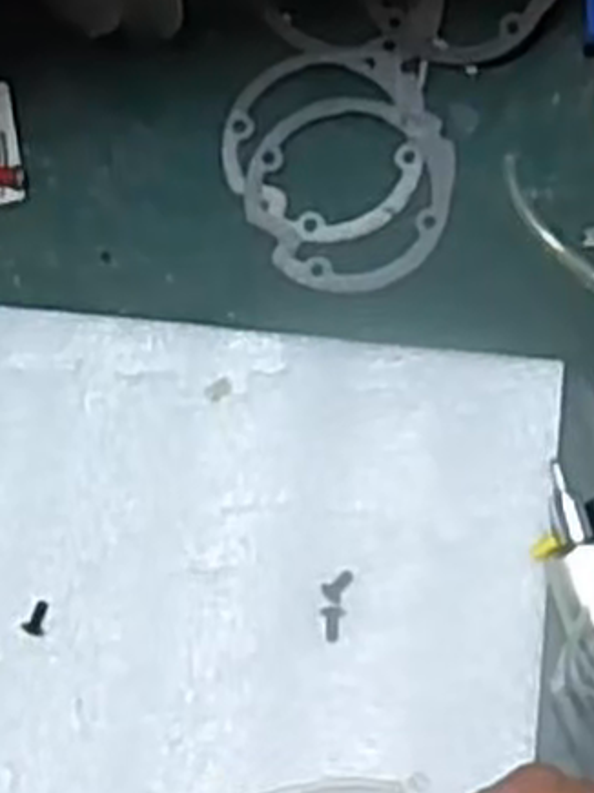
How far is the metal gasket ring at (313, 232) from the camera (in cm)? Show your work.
Opposite edges: (236, 192), (454, 192)
Physical span ≈ 10.7 cm
Span in the image = 454 - 236 = 218 px
Focal length ≈ 1400 px
Depth = focal length · physical span / span in the image = 1400 · 10.7 / 218 = 68.7 cm
